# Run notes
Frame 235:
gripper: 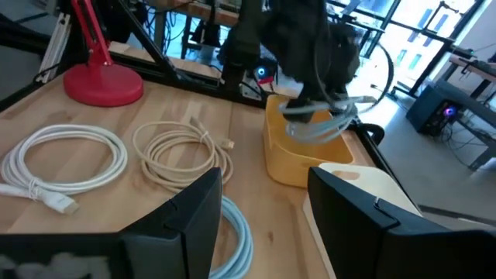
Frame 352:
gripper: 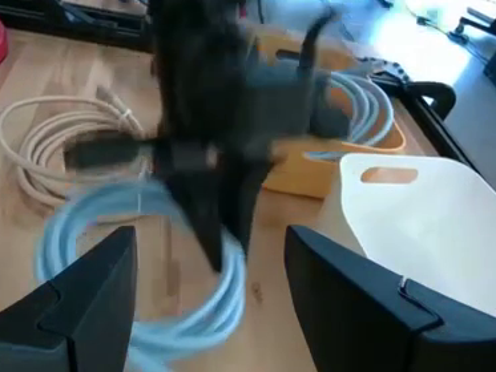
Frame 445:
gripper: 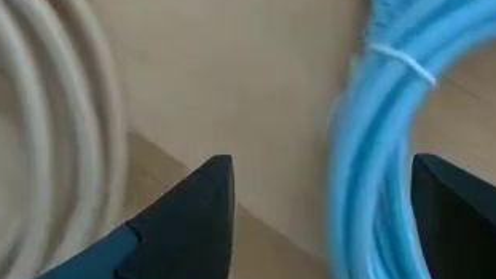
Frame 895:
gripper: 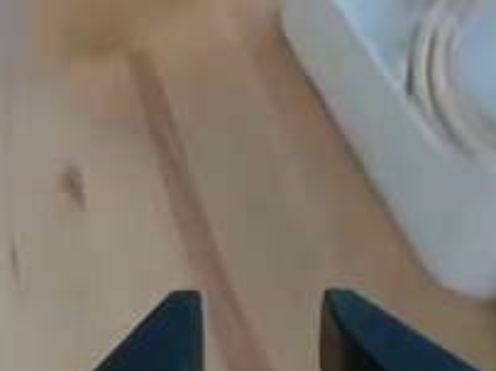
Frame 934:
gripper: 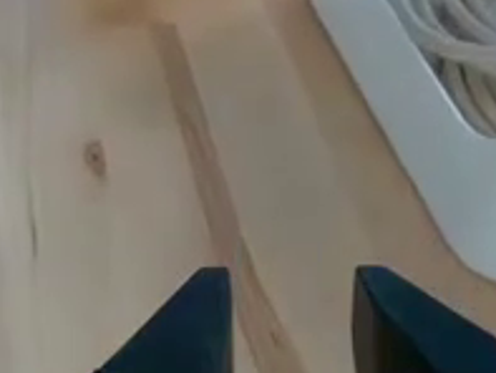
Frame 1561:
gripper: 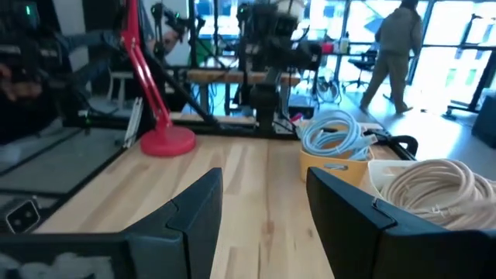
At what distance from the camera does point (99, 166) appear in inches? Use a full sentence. Relative to the camera, point (99, 166) sits at a depth of 23.2 inches.
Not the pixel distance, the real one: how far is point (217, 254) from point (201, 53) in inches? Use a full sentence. The 3D distance between point (217, 254) and point (201, 53) comes to 75.4 inches.
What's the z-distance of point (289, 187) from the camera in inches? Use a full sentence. The camera sees point (289, 187) at a depth of 20.9 inches.
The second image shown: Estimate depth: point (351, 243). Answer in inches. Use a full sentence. Seen from the camera, point (351, 243) lies at a depth of 13.3 inches.
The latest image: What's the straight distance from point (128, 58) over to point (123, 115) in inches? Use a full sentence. Point (128, 58) and point (123, 115) sit about 9.6 inches from each other.
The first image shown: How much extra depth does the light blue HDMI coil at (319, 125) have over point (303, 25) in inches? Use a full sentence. The additional distance from the camera to the light blue HDMI coil at (319, 125), beyond point (303, 25), is 5.5 inches.
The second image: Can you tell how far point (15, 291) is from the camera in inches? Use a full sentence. Point (15, 291) is at a depth of 10.9 inches.
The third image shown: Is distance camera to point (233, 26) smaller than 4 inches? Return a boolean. False
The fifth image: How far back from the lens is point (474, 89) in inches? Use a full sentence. From the lens, point (474, 89) is about 12.0 inches away.
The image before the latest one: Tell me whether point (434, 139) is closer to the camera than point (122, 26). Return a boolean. True
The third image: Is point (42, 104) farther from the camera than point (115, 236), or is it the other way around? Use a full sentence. Comparing how far point (42, 104) and point (115, 236) are from the camera, the farther is point (42, 104).
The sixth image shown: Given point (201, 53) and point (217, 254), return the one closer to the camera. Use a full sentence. Between point (201, 53) and point (217, 254), the one more in the foreground is point (217, 254).
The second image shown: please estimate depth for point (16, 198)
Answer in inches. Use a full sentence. The range from the camera to point (16, 198) is 13.2 inches.
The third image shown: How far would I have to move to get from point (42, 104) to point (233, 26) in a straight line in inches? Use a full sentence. From point (42, 104) to point (233, 26) it is 2.3 inches.
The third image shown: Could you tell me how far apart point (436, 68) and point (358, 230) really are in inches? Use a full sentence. Point (436, 68) and point (358, 230) sit about 1.9 inches from each other.
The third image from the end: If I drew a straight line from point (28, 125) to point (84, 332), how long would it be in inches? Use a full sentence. distance from point (28, 125) to point (84, 332) is roughly 3.9 inches
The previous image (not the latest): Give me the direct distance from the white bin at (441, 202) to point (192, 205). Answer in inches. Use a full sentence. The 3D distance between the white bin at (441, 202) and point (192, 205) comes to 3.7 inches.
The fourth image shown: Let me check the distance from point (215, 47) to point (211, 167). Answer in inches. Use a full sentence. The distance from point (215, 47) to point (211, 167) is 2.8 inches.
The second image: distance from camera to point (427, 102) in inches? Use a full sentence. The distance between the lens and point (427, 102) is 26.2 inches.
